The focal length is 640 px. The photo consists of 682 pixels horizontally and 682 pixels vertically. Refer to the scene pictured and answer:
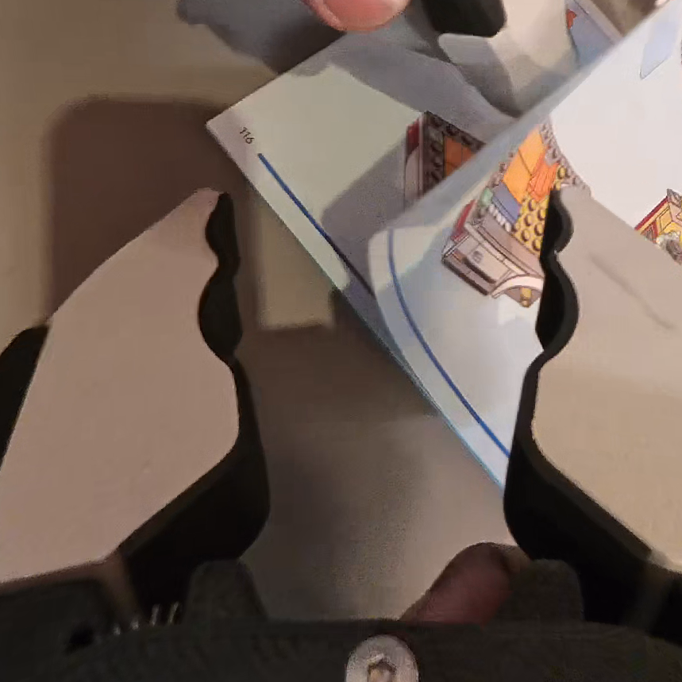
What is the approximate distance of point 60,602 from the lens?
0.066 metres

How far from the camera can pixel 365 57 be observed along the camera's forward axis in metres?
0.175

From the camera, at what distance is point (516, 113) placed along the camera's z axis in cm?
14.0

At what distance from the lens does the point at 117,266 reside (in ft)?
0.345

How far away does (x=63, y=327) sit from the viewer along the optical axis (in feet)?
0.311

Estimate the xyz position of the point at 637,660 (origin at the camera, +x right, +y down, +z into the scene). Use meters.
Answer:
(0.024, 0.024, 0.054)

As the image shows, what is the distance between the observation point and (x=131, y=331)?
9.3 centimetres

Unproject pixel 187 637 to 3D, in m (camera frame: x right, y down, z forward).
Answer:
(-0.012, 0.023, 0.058)

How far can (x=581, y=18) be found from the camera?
0.612ft

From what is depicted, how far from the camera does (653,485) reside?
0.069 meters

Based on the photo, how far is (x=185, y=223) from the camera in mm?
114

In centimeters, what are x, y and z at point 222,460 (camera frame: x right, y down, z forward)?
(-1.3, 1.2, 7.6)
